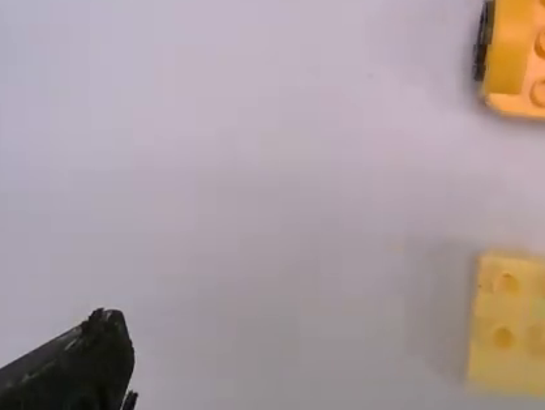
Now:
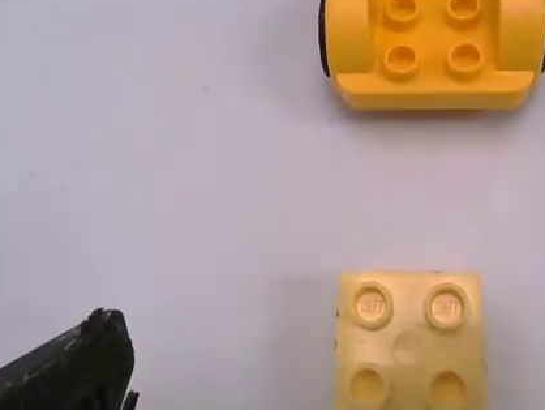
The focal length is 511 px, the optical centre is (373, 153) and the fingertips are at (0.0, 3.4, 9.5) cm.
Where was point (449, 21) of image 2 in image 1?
out of view
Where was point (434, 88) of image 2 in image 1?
out of view
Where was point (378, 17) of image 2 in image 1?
[531, 45]
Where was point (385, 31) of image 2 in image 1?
[534, 59]
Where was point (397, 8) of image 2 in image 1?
out of view
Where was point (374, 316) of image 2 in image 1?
[509, 294]
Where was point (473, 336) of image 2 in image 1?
out of view
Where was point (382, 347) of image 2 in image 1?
[514, 317]
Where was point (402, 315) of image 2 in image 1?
[528, 296]
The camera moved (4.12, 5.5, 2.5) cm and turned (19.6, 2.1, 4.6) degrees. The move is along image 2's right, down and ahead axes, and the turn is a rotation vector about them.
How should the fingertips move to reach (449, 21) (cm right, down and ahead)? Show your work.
Same point in image 1: out of view, so can't triangulate
Estimated depth ~ 13.5 cm
Right of the camera = (x - centre x) * depth / focal length = (449 - 373) * 13.5 / 511 = 2.0 cm
Down from the camera = (y - centre y) * depth / focal length = (21 - 153) * 13.5 / 511 = -3.5 cm
Offset = (right, down, depth) - fingertips = (2.0, -3.5, 13.5) - (0.0, 3.4, 9.5) = (2.0, -6.9, 4.0) cm
Between the fingers? no
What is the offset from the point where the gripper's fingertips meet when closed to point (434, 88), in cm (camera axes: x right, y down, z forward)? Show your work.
Same point in image 1: out of view, so can't triangulate
Estimated depth ~ 13.0 cm
Right of the camera = (x - centre x) * depth / focal length = (434 - 373) * 13.0 / 511 = 1.6 cm
Down from the camera = (y - centre y) * depth / focal length = (88 - 153) * 13.0 / 511 = -1.7 cm
Offset = (right, down, depth) - fingertips = (1.6, -1.7, 13.0) - (0.0, 3.4, 9.5) = (1.6, -5.1, 3.5) cm
Between the fingers? no
